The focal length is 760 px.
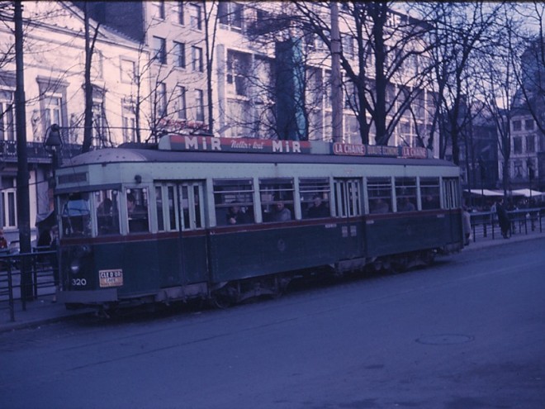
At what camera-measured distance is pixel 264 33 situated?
24.6 m

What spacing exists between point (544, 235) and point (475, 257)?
37.8ft

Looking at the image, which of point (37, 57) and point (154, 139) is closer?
point (154, 139)

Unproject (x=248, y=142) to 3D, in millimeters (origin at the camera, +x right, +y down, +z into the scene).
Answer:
(-511, -1346, 16516)

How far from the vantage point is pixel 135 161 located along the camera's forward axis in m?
13.9

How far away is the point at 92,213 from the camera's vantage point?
1391 centimetres

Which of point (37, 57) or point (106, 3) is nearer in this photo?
point (37, 57)

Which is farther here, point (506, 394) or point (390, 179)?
point (390, 179)

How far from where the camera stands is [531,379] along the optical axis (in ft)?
26.7

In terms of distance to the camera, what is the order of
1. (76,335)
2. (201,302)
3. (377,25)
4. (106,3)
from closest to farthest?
1. (76,335)
2. (201,302)
3. (377,25)
4. (106,3)

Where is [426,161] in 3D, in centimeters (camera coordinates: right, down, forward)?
(455, -127, 2247)

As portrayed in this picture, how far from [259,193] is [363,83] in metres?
10.9

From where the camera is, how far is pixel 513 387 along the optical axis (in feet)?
25.7

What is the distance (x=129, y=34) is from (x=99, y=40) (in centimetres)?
681

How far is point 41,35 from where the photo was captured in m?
34.5

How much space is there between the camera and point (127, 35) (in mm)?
43969

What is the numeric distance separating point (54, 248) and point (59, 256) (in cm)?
466

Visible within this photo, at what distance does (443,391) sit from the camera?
25.5 feet

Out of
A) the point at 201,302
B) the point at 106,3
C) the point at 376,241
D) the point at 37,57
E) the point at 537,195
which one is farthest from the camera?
the point at 537,195

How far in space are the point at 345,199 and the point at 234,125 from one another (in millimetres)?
10116

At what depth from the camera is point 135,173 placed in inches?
546

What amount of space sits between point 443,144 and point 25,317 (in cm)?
2926

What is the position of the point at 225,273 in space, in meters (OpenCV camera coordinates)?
(-0.95, 1.37, 15.20)
